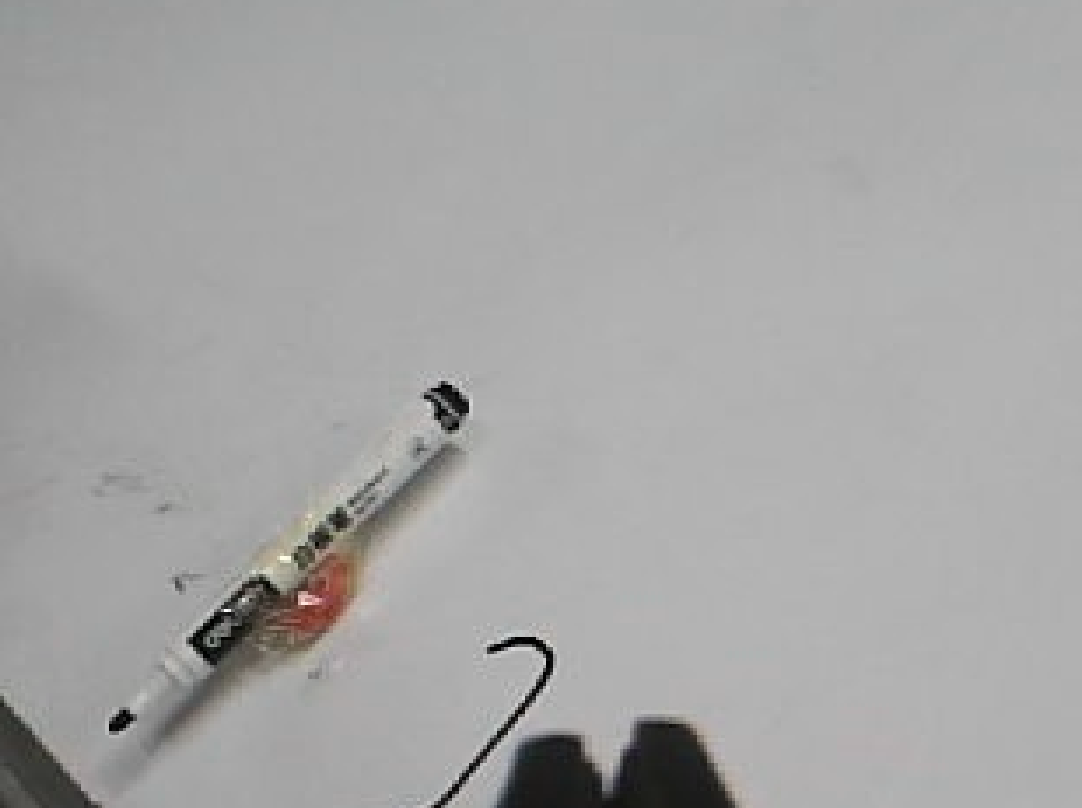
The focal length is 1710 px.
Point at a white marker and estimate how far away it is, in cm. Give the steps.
Location: (428, 424)
Endpoints: (114, 732), (460, 394)
Size in the image = √((460 - 114)² + (732 - 394)²) = 484 px
Physical size ≈ 13.6 cm
Distance = focal length × physical size / size in the image = 1710 × 13.6 / 484 = 48.0 cm
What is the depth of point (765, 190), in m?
0.55
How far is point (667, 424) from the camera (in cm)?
50.3
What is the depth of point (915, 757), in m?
0.41
